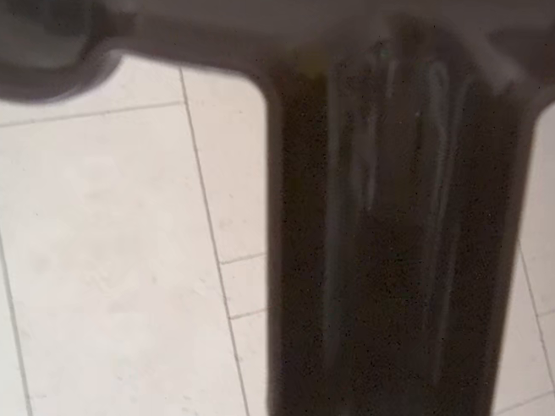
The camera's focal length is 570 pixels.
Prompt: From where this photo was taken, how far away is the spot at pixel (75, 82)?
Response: 0.071m.

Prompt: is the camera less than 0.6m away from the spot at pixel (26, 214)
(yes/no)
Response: Yes.

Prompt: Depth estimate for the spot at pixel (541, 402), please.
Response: 0.444m.

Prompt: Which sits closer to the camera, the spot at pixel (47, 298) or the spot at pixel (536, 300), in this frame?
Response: The spot at pixel (47, 298).

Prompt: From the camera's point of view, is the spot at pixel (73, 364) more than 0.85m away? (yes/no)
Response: No.

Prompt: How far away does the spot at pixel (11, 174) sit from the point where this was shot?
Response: 0.395m.

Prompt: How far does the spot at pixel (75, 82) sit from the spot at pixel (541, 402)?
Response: 0.475m.

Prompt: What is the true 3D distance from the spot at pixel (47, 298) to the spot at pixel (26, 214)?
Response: 0.053m.

